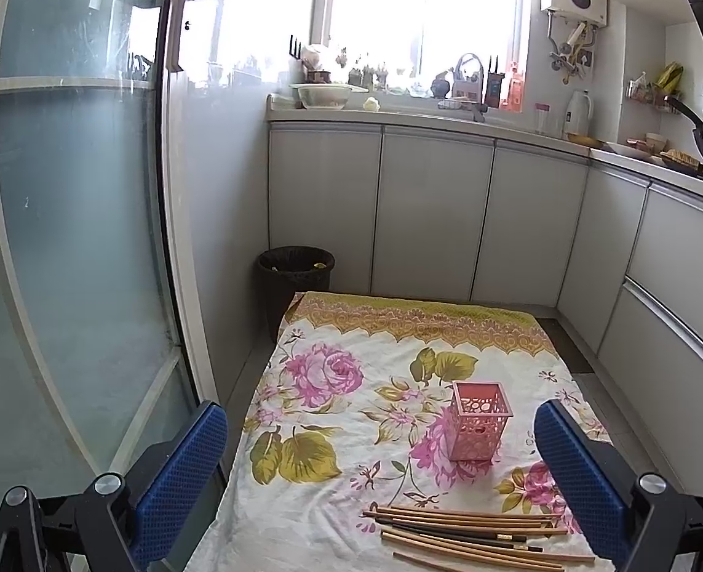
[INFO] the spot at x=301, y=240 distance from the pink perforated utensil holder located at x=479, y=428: 1.07 metres
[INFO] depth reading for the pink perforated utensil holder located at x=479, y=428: 0.48 metres
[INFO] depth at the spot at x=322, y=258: 1.32 metres
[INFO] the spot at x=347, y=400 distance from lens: 0.63 metres
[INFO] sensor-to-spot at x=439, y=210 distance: 1.33 metres
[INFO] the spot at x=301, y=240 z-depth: 1.41 metres
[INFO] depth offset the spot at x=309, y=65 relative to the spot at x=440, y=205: 0.27 metres
